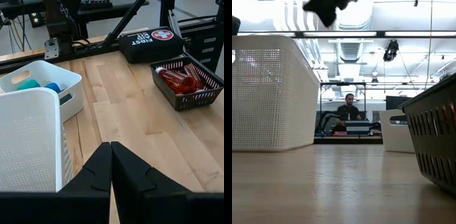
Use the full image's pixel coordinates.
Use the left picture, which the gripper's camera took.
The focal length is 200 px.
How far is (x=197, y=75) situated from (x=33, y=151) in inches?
16.98

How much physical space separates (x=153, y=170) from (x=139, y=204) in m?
0.01

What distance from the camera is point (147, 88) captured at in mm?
545

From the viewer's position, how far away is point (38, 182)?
0.739 feet

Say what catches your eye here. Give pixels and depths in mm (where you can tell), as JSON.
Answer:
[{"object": "black basket", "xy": [184, 78], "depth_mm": 440}, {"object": "tray", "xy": [41, 87]}]

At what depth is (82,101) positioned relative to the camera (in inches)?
18.83

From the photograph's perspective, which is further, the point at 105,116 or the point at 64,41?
the point at 64,41

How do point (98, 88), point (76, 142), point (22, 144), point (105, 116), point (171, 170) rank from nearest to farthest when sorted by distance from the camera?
point (22, 144), point (171, 170), point (76, 142), point (105, 116), point (98, 88)

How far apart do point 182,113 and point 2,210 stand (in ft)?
1.51

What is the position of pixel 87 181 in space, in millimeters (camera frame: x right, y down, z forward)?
(-8, 22, 63)

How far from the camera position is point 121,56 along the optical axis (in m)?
0.71

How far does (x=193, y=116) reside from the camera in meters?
0.45

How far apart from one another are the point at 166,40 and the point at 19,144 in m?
0.58

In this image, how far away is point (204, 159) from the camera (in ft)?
1.19

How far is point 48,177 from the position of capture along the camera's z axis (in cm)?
22.3

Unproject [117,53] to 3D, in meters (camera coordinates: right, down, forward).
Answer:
(0.017, -0.211, 0.731)

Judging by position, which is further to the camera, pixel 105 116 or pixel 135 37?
pixel 135 37

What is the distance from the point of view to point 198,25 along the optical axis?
0.82 meters
